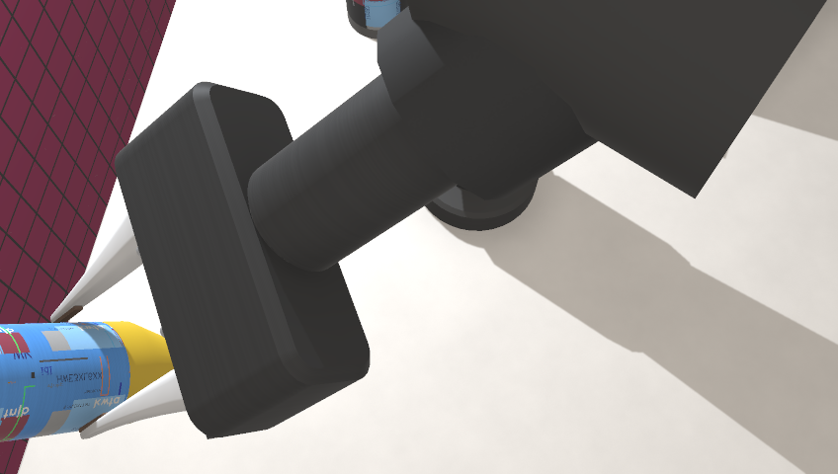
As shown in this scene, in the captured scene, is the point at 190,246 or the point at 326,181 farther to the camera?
the point at 190,246

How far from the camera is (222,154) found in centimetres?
32.0

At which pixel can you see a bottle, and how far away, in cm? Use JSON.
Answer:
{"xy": [72, 373], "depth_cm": 37.4}

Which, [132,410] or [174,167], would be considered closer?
[174,167]

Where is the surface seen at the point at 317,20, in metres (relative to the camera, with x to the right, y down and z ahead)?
(-0.105, -0.225, 0.933)

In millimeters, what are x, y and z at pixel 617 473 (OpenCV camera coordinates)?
(165, 198, 751)

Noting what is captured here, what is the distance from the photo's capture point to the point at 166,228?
13.05 inches

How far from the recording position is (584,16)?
22.4 centimetres

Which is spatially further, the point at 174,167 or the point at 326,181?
the point at 174,167

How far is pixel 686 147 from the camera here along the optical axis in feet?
0.753

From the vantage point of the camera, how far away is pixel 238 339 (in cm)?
30.7

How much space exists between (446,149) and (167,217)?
0.406 ft

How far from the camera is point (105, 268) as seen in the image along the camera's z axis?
377mm

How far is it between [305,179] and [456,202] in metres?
0.521

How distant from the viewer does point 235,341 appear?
12.12 inches

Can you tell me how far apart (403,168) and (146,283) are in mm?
590

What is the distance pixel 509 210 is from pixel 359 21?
0.845 ft

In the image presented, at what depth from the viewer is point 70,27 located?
1.178 m
